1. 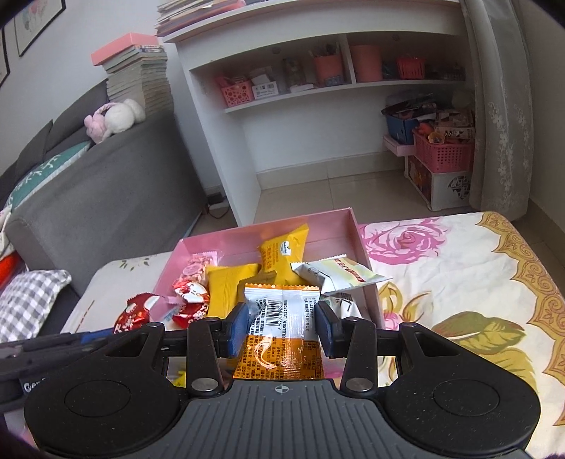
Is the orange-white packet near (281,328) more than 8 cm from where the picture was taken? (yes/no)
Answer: Yes.
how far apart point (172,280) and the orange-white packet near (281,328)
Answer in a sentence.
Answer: It comes to 24.9 cm.
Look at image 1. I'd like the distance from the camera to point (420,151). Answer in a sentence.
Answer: That's 82.4 cm.
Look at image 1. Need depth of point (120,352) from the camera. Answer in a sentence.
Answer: It's roughly 7.1 cm from the lens.
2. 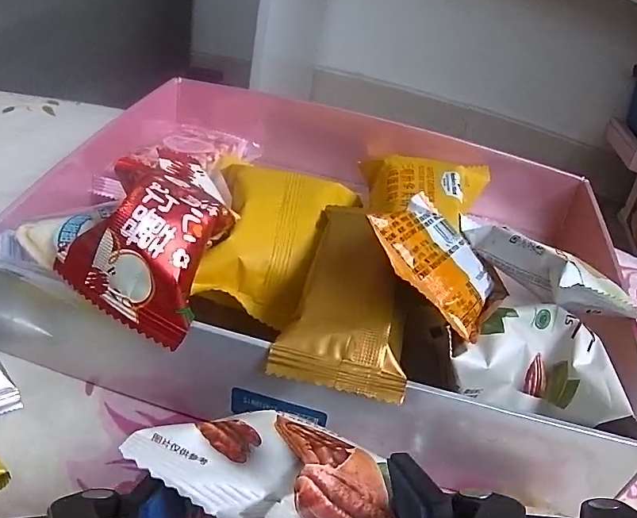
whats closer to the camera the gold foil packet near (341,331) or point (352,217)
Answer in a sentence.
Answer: Pretty sure it's the gold foil packet near (341,331).
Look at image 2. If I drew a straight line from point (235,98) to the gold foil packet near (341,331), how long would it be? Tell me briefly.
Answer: Estimated: 20.7 cm.
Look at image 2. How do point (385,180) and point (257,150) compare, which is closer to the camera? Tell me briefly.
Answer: Closer: point (385,180)
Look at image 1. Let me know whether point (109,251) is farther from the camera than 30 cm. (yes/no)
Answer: Yes.
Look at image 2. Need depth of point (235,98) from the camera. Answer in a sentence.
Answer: That's 33.7 cm.
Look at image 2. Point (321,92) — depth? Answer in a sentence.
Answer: It's 122.3 cm away.
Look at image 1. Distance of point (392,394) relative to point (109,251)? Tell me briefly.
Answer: Roughly 73.1 cm.
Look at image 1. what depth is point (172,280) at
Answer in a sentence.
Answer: It's 32.9 cm away.
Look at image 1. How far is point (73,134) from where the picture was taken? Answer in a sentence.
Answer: That's 75.6 cm.
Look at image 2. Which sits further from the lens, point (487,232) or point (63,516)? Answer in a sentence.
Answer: Point (487,232) is the farther one.
